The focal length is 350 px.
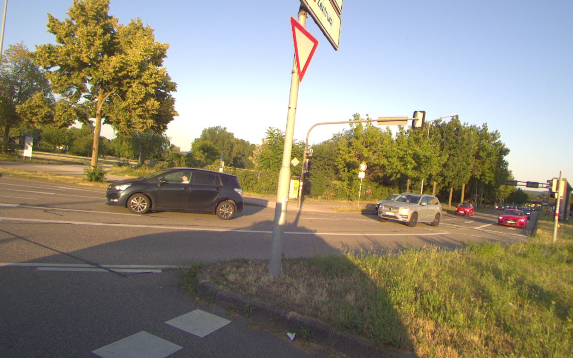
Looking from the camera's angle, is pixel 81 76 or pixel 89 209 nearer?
pixel 89 209

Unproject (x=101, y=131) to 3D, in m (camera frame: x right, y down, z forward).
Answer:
(-10.88, -2.68, 20.77)

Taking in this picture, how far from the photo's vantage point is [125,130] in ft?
67.4

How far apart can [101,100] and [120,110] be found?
7.04ft

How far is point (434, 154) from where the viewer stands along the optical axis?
1374 inches

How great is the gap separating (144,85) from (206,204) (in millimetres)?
11399

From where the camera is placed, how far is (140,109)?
18963 millimetres

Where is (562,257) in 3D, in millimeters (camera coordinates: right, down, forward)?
(7824, 2141, 9638)

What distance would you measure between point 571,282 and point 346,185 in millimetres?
28303

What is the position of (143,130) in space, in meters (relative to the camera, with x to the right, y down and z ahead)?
(-8.00, -2.61, 19.78)

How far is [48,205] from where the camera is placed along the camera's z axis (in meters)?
10.4

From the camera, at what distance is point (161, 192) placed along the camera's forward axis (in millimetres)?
11054

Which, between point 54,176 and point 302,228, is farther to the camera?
point 54,176

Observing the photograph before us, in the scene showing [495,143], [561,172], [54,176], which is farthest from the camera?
[495,143]

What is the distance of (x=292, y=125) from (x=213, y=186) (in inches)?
296

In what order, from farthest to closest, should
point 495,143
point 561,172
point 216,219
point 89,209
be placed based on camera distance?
point 495,143, point 561,172, point 216,219, point 89,209

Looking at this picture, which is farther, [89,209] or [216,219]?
[216,219]

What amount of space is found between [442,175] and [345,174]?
545 inches

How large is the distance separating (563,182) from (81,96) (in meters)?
26.4

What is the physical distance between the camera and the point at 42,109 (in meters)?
19.8

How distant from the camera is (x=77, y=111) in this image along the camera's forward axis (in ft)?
67.1

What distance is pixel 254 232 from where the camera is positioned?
9971 mm

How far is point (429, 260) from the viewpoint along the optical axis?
6.28 m
